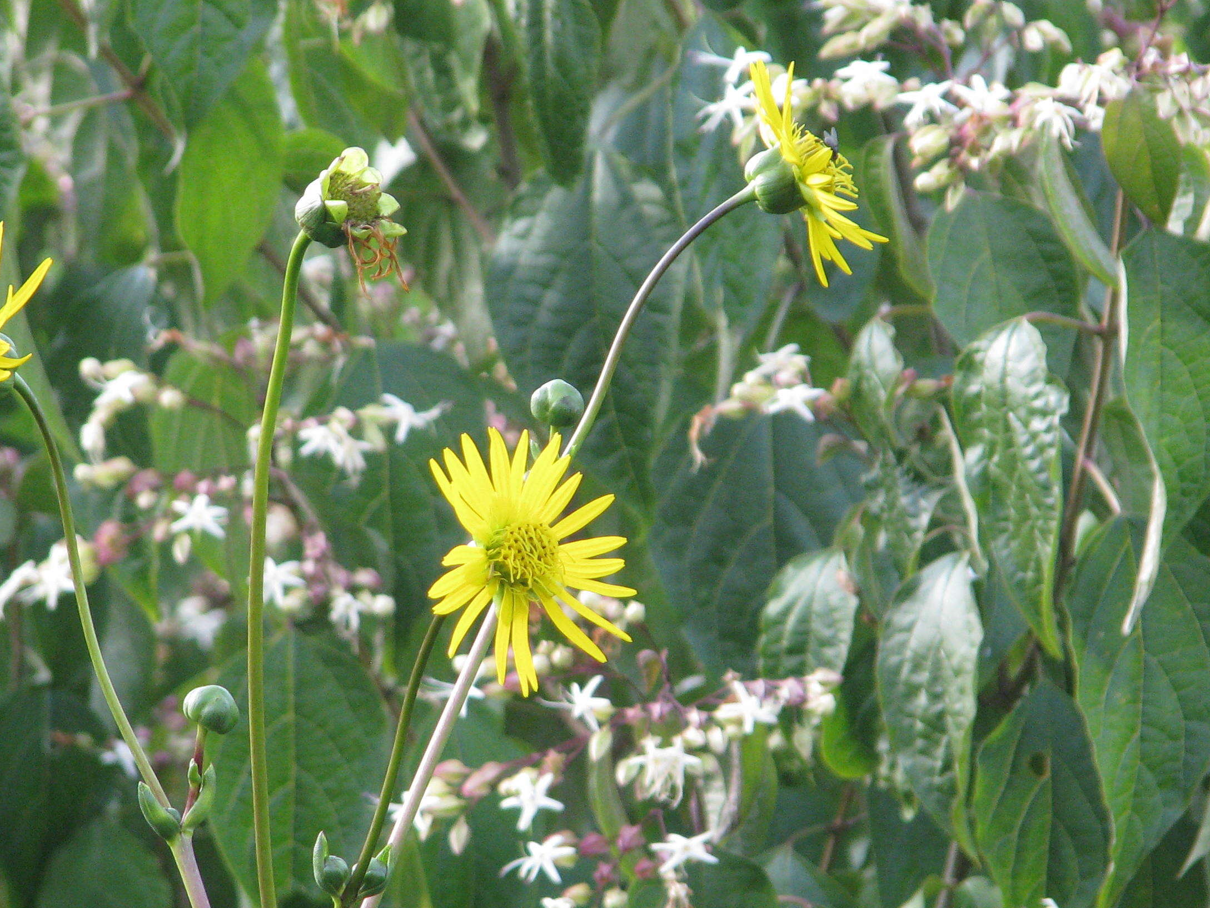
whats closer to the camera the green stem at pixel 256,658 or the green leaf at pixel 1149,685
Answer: the green stem
